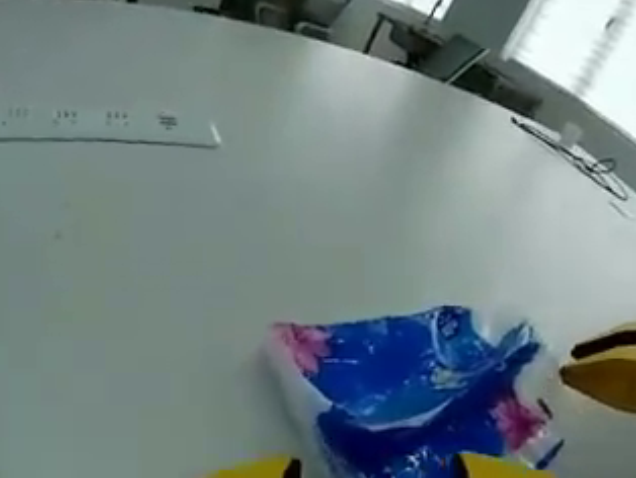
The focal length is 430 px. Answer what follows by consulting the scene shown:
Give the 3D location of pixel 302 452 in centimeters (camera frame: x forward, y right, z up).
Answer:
(14.7, -0.8, -8.0)

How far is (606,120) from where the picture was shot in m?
1.79

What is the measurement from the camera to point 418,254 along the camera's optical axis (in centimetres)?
29.4

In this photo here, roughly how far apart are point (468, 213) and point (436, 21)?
293.7 centimetres

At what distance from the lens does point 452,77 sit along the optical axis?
3.943ft

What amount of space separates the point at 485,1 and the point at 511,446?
2.96m

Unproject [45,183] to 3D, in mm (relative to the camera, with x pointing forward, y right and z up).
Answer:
(215, -163, 36)

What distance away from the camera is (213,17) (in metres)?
0.77

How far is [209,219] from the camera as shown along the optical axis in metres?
0.24

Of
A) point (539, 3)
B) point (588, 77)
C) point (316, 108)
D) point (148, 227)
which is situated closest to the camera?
point (148, 227)

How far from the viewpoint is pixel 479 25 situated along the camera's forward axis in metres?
2.45

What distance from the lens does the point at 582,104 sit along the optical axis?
190.3 centimetres

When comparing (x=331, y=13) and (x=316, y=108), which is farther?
(x=331, y=13)

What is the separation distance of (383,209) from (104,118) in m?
0.23

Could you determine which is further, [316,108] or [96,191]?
[316,108]

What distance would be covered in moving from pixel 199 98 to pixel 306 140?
115 millimetres

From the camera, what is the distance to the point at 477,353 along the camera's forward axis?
198 mm

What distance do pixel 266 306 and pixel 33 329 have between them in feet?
0.36

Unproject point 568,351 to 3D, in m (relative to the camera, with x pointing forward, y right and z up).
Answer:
(0.263, 0.180, -0.080)

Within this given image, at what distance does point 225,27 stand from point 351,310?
0.69 metres

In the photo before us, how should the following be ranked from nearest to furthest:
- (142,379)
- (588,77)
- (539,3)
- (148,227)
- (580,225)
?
(142,379) → (148,227) → (580,225) → (588,77) → (539,3)

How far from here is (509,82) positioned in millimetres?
2097

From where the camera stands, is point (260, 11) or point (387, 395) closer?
point (387, 395)
